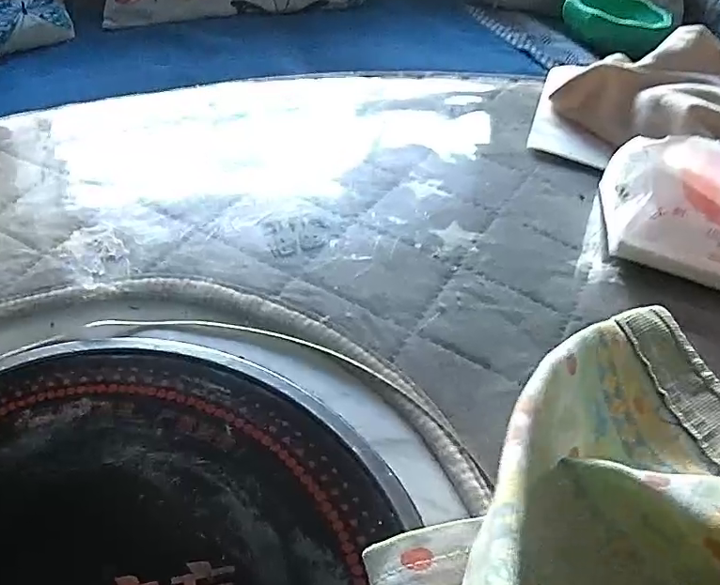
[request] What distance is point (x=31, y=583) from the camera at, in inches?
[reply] Maybe 7.8 in.
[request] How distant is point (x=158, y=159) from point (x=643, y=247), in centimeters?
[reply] About 26.4 cm, straight-line.
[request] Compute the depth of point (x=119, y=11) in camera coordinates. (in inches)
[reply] Maybe 56.3 in.
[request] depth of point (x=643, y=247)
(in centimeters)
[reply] It's roughly 33.2 cm from the lens.
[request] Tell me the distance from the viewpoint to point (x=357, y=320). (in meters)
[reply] I'd estimate 0.294 m.
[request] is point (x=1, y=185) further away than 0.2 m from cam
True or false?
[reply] true
